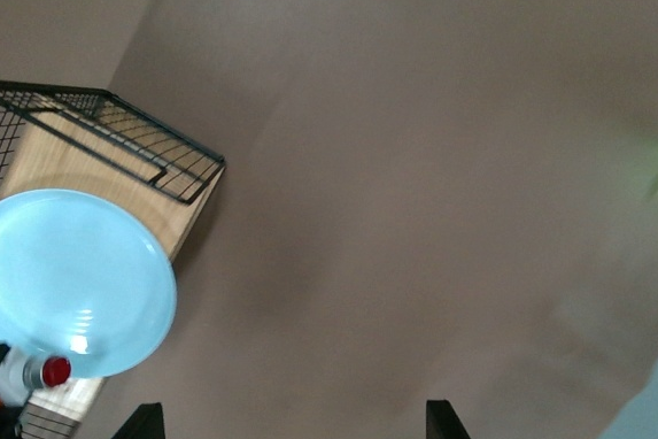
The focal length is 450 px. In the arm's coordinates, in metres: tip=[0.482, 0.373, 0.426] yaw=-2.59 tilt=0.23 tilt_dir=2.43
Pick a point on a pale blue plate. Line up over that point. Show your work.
Pale blue plate: pixel (62, 274)
Going straight down, the gripper lands at: (288, 184)
Gap right in the image ≈ -0.210 m
Gap up in the image ≈ -0.044 m
Image right, in the arm's axes = (cos(yaw), sin(yaw)) = (cos(-2.59), sin(-2.59)) = (-0.852, -0.524)
Image up, in the arm's axes = (-sin(yaw), cos(yaw)) = (0.524, -0.852)
Move = gap right × image right + gap up × image up = -0.210 × (-0.852, -0.524) + (-0.044) × (0.524, -0.852) = (0.156, 0.148) m
Target = tip + move = (0.482, 0.373) + (0.156, 0.148) = (0.638, 0.521) m
Length of the move = √(0.156² + 0.148²) = 0.215 m
Lined up to begin with (within 0.02 m)? 0.215 ≥ 0.02, so no
